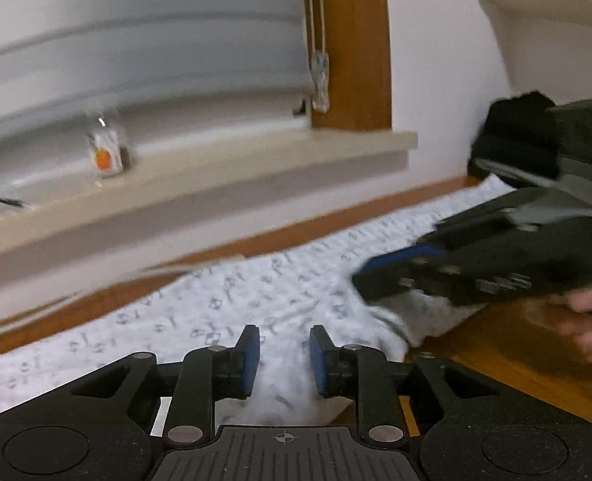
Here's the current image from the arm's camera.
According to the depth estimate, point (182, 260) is 14 inches from the camera.
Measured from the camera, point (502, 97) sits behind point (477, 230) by 21 inches.
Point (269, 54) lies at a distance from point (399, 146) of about 9 inches.
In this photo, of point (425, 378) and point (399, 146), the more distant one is point (399, 146).
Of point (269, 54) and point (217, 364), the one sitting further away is point (269, 54).
